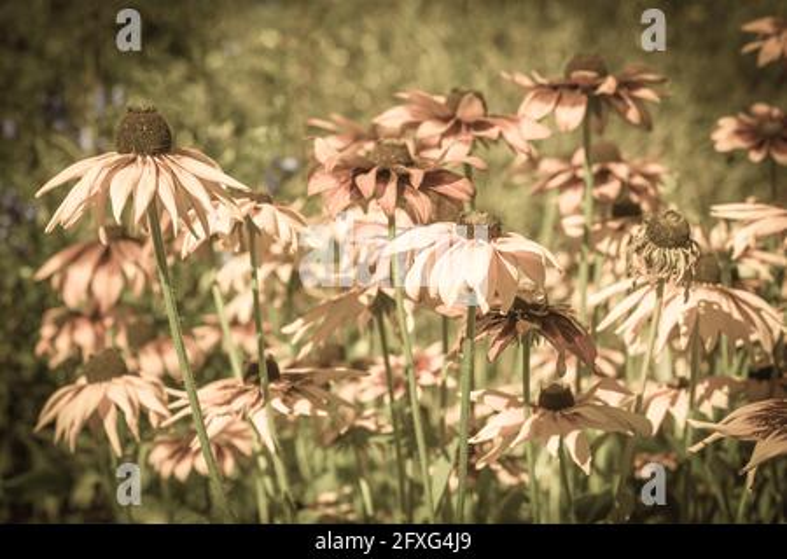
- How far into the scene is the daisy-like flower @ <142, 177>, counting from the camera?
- 52.3 cm
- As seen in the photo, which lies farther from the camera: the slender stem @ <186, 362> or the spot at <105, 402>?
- The spot at <105, 402>
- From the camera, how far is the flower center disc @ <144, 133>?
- 53.6 cm
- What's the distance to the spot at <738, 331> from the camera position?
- 57.4 cm
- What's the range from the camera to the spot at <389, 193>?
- 55.1 cm
